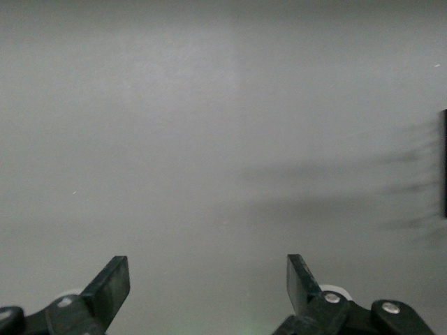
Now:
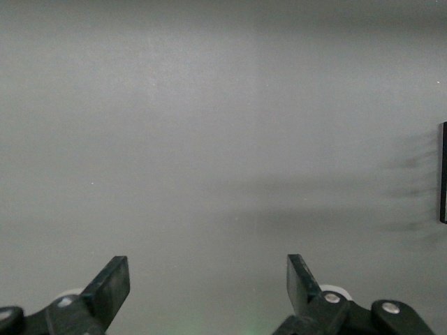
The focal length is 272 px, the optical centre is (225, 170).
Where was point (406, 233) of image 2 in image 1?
[407, 230]
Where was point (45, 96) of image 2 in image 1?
[18, 106]
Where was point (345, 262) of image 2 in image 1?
[342, 262]
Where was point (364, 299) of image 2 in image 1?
[364, 298]
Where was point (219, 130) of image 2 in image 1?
[200, 131]
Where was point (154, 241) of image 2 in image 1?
[141, 249]
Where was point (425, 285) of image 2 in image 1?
[430, 284]
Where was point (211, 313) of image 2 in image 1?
[206, 318]
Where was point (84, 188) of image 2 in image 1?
[67, 198]
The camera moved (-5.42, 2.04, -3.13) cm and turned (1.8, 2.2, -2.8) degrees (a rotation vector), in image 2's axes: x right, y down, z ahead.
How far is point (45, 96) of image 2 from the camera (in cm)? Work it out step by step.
In image 1: (18, 106)
Lens distortion: small
Without the rotation = (18, 106) rotated by (-1.8, -2.2, 2.8) degrees = (6, 103)
Disparity in x = 6 − 45 = -39 px
Pixels from centre = 6 − 225 = -219 px
Depth = (focal length × move right − pixels from centre × move ahead) / disparity = (272 × (-5.42) − (-219) × (-3.13)) / (-39) = (-1474.24 − 685.47) / (-39) = -2159.71 / (-39) = 55.4 cm
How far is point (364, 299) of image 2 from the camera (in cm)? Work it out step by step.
In image 1: (364, 298)
Lens distortion: small
Without the rotation = (364, 298) rotated by (-1.8, -2.2, 2.8) degrees = (347, 313)
Disparity in x = 347 − 364 = -17 px
Pixels from centre = 347 − 225 = 122 px
Depth = (focal length × move right − pixels from centre × move ahead) / disparity = (272 × (-5.42) − 122 × (-3.13)) / (-17) = (-1474.24 − (-381.86)) / (-17) = -1092.38 / (-17) = 64.3 cm
